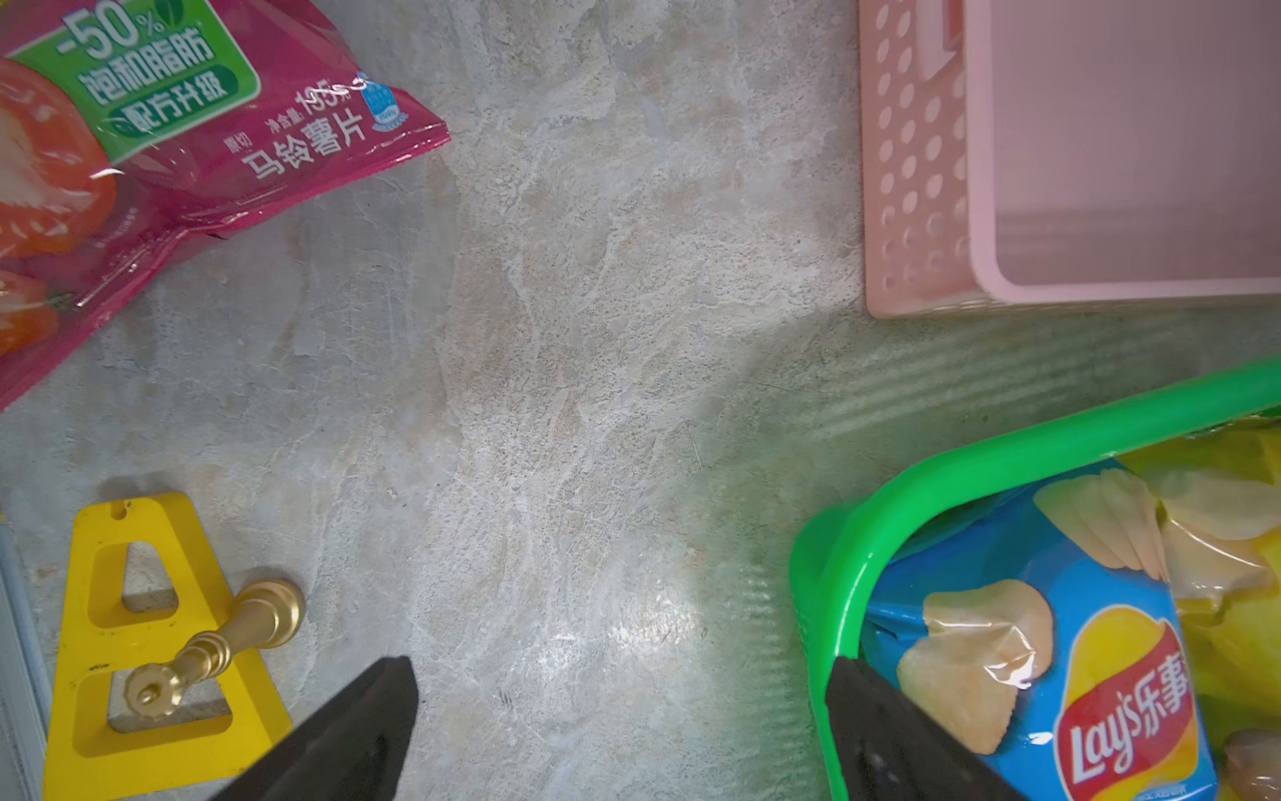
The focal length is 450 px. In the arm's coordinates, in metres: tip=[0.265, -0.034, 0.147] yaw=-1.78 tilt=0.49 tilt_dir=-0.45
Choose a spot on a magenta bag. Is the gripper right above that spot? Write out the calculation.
Magenta bag: pixel (173, 117)
Where the gripper would land: (592, 520)
Error right in the image ~ -0.145 m
Error up in the image ~ 0.146 m
Image right, in the arm's axes = (cos(yaw), sin(yaw)) = (cos(-1.78), sin(-1.78)) = (-0.208, -0.978)
Image up, in the arm's axes = (-sin(yaw), cos(yaw)) = (0.978, -0.208)
Move = error right * image right + error up * image up = -0.145 * (-0.208, -0.978) + 0.146 * (0.978, -0.208) = (0.173, 0.111) m
Goal = tip + move = (0.265, -0.034) + (0.173, 0.111) = (0.438, 0.077) m
Length of the move = sqrt(0.173**2 + 0.111**2) = 0.206 m
Lined up (within 0.02 m)? 0.206 >= 0.02, so no
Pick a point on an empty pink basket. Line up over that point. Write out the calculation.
Empty pink basket: pixel (915, 209)
Where the gripper would land: (592, 520)
Error right in the image ~ 0.140 m
Error up in the image ~ 0.134 m
Image right, in the arm's axes = (cos(yaw), sin(yaw)) = (cos(-1.78), sin(-1.78)) = (-0.208, -0.978)
Image up, in the arm's axes = (-sin(yaw), cos(yaw)) = (0.978, -0.208)
Move = error right * image right + error up * image up = 0.140 * (-0.208, -0.978) + 0.134 * (0.978, -0.208) = (0.102, -0.165) m
Goal = tip + move = (0.265, -0.034) + (0.102, -0.165) = (0.367, -0.199) m
Length of the move = sqrt(0.102**2 + (-0.165)**2) = 0.194 m
Lined up to begin with (within 0.02 m)? 0.194 >= 0.02, so no
